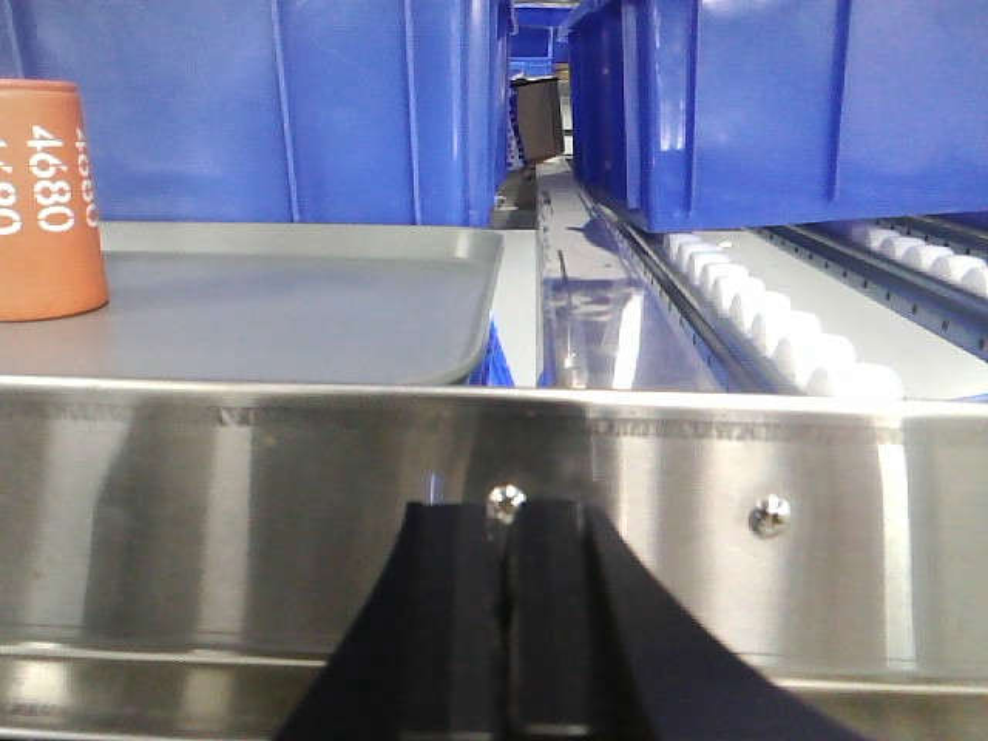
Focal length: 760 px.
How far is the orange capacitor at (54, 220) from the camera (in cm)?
26.6
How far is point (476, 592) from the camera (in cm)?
9.6
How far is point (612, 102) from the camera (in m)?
0.63
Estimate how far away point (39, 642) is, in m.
0.17
